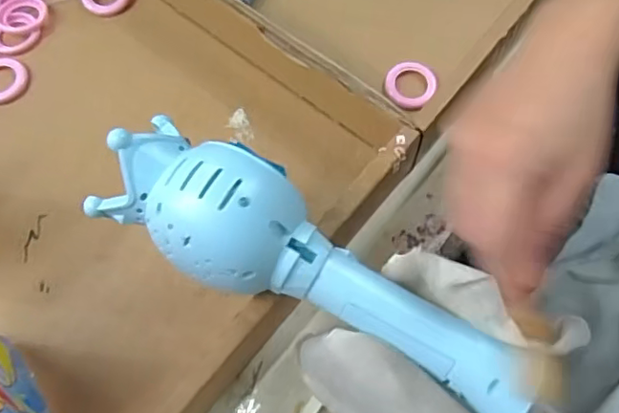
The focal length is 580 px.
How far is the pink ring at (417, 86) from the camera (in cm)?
42.4
